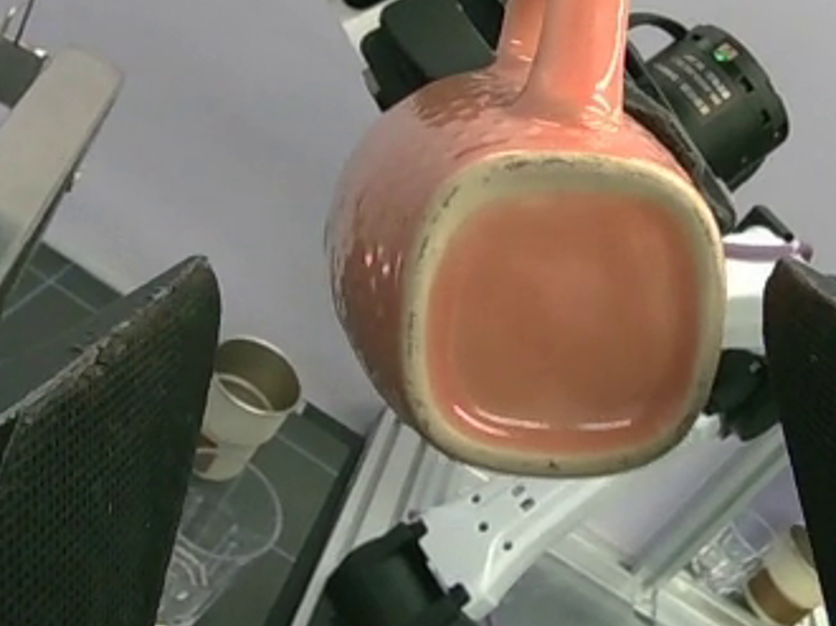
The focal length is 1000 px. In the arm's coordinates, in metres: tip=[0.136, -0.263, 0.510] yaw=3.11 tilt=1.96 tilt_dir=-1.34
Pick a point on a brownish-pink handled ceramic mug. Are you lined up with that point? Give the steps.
Brownish-pink handled ceramic mug: at (528, 252)
Spot straight below the gripper: (488, 289)
Error right in the image ≈ -0.003 m
Error up in the image ≈ -0.016 m (measured parallel to the ground, though from here the point appears above the landing spot)
Image right, in the arm's axes = (cos(yaw), sin(yaw)) = (cos(3.11), sin(3.11)) = (-1.000, 0.032)
Image up, in the arm's axes = (-sin(yaw), cos(yaw)) = (-0.032, -1.000)
Move = error right × image right + error up × image up = -0.003 × (-1.000, 0.032) + (-0.016) × (-0.032, -1.000) = (0.004, 0.016) m
Target = tip + move = (0.136, -0.263) + (0.004, 0.016) = (0.140, -0.247) m
Length of the move = √(0.004² + 0.016²) = 0.016 m
Lined up (within 0.02 m)? 0.016 < 0.02, so yes
